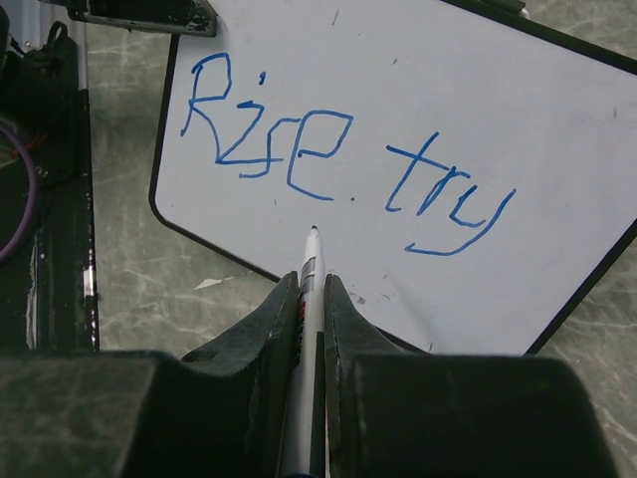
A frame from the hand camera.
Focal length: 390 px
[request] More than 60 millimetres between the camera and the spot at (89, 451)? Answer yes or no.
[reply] no
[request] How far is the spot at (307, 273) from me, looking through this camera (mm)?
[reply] approx. 152 millimetres
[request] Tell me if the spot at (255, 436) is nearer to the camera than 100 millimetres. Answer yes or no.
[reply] yes
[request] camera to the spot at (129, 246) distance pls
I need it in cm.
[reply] approx. 37.9 centimetres
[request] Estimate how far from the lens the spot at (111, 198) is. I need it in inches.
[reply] approx. 15.8 inches
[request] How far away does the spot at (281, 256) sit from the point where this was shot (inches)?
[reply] approx. 11.1 inches
